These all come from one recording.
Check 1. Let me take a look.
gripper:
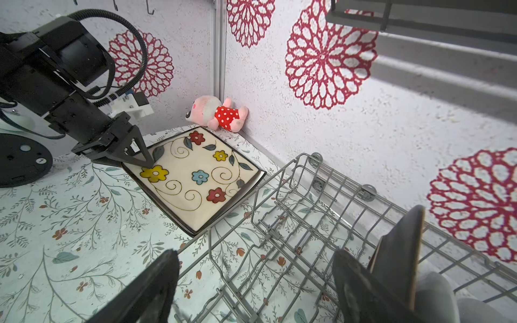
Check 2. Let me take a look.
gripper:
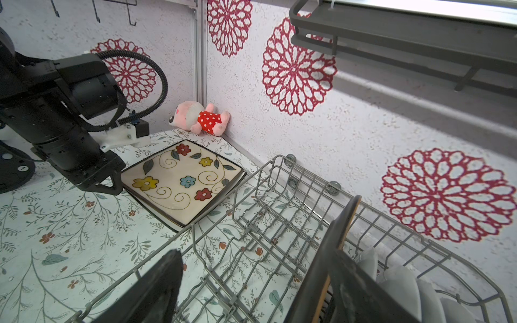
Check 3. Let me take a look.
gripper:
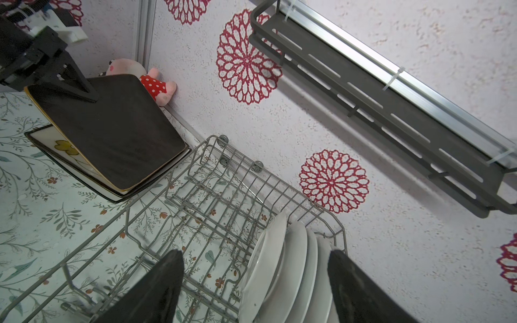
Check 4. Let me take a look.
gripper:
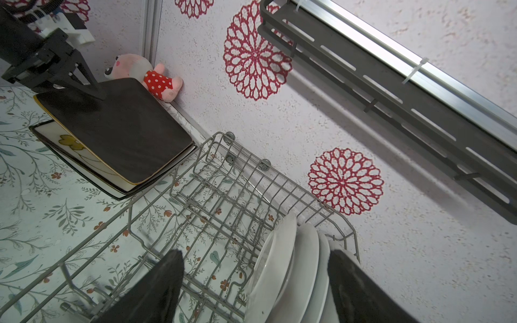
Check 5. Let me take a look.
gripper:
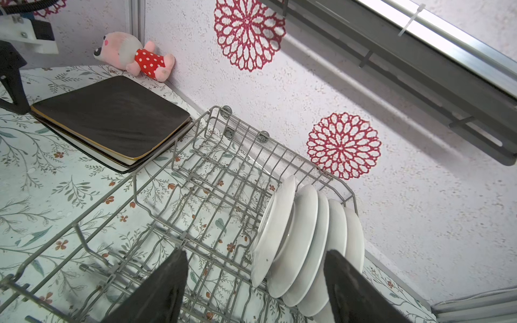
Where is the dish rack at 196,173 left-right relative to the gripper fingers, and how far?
13.9 cm to the left
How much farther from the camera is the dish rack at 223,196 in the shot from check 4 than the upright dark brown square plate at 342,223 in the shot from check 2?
27.4 cm
